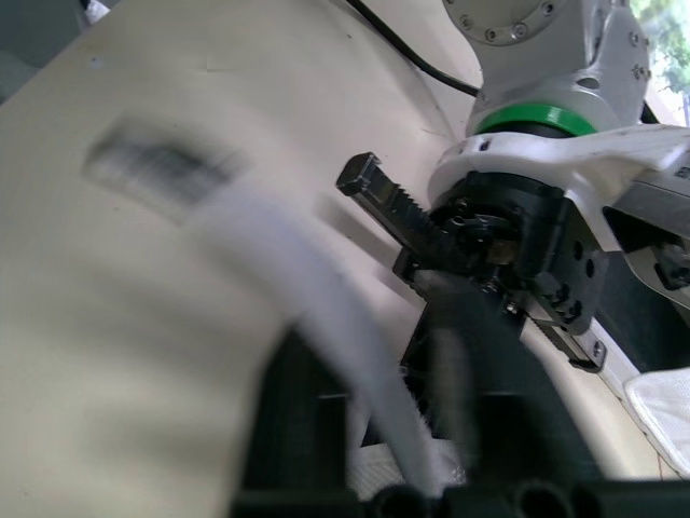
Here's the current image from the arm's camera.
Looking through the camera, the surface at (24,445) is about 9.5 cm away.
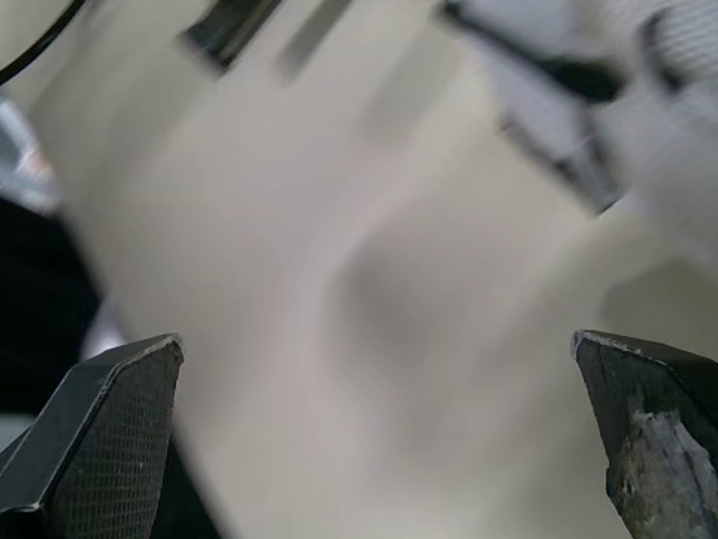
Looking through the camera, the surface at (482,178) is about 14.2 cm away.
